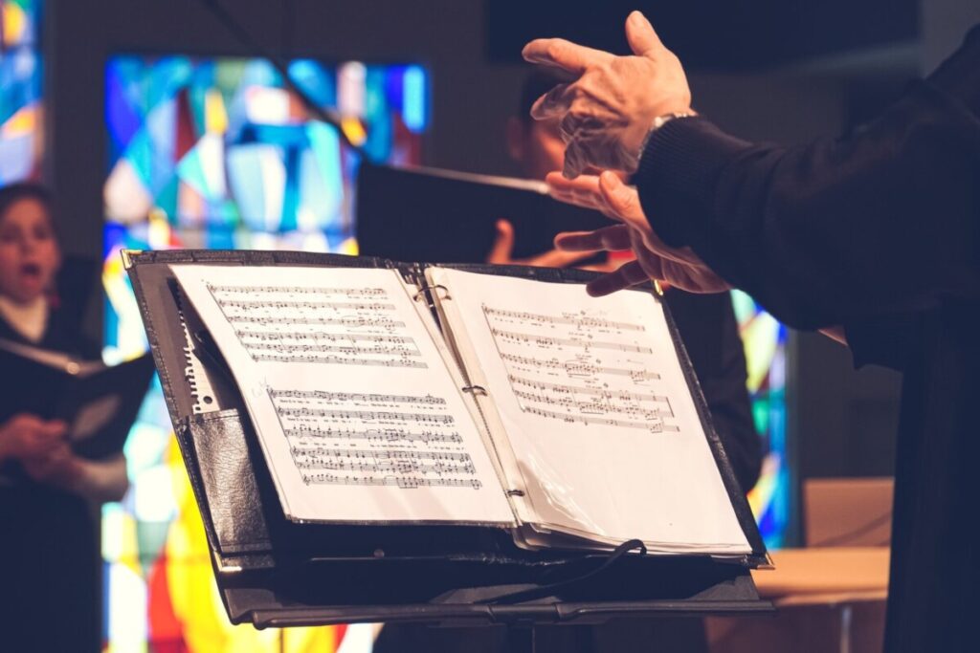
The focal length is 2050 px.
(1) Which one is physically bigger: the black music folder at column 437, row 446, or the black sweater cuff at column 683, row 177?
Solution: The black music folder, by longest dimension.
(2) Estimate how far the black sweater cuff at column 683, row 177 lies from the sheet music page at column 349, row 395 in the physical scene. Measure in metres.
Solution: Just about 0.34 m.
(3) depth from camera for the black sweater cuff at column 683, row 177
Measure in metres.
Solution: 1.46 m, roughly.
